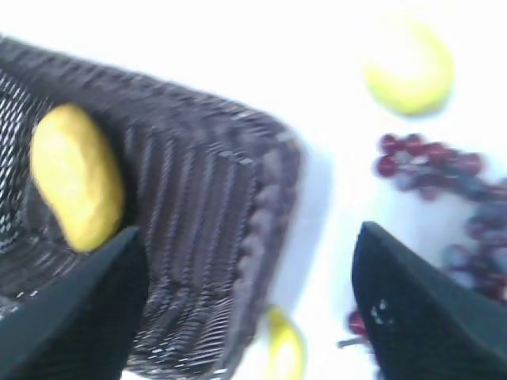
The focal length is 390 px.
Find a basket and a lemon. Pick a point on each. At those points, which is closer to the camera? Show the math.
Basket: at (215, 214), depth ≈ 34.3 cm
Lemon: at (409, 65), depth ≈ 28.3 cm
Depths: 28.3 < 34.3
Closer: lemon
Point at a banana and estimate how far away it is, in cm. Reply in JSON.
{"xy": [285, 344], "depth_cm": 34.0}
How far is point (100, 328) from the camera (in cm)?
8.8
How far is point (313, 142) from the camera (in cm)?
32.6
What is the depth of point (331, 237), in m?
0.330
